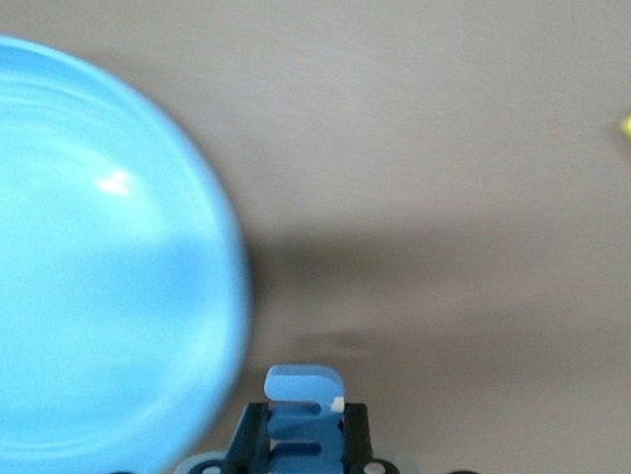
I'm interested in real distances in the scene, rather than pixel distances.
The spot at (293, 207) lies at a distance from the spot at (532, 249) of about eleven centimetres.
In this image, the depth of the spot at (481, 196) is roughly twenty-two centimetres.
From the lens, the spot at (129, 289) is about twenty-two centimetres away.
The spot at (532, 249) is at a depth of twenty-two centimetres.
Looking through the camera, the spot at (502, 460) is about twenty-three centimetres away.
